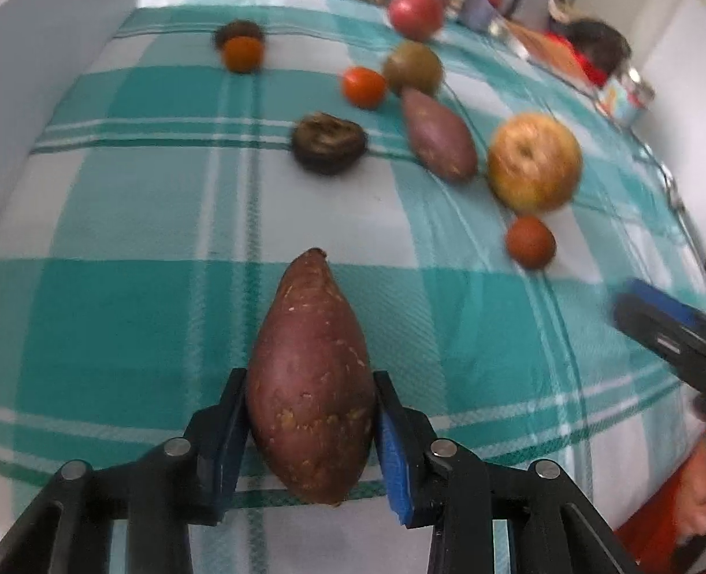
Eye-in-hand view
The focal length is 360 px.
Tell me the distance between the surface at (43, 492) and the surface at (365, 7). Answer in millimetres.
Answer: 542 mm.
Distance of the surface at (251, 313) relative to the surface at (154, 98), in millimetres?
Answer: 167 mm.
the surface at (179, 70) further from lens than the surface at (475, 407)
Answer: Yep.
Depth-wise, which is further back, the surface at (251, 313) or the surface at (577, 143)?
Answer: The surface at (577, 143).
